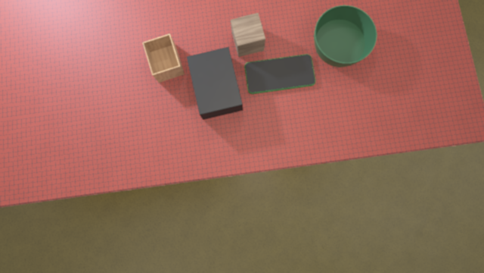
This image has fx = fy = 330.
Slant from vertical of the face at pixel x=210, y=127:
90 deg
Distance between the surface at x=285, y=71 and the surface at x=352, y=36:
161 mm
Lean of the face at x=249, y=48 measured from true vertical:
0 deg
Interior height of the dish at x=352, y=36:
40 mm
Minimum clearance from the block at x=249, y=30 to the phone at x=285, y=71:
18 mm
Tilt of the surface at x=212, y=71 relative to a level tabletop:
0 deg
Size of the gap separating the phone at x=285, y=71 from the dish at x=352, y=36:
14 mm
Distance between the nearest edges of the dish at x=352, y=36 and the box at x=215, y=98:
170 mm
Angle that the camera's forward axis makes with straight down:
9 deg
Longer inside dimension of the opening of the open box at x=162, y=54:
68 mm
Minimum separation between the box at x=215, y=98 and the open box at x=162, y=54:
17 mm
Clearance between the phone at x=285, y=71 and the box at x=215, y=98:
19 mm
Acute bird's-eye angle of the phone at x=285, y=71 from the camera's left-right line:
8 deg
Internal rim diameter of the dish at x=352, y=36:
118 mm
